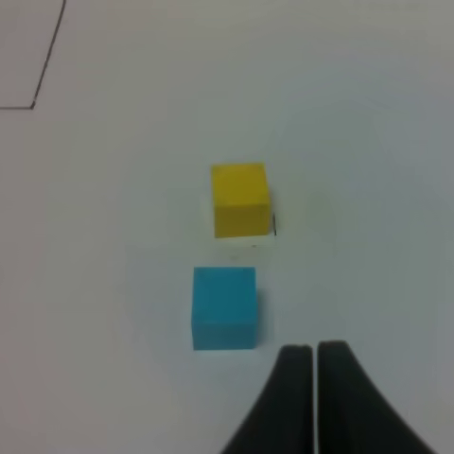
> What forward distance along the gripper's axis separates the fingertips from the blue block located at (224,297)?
21.3 centimetres.
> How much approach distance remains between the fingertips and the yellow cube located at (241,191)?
28.6 centimetres.
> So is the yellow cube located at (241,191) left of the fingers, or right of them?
Left.
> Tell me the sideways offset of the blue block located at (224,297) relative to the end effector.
Left 4.2 centimetres.
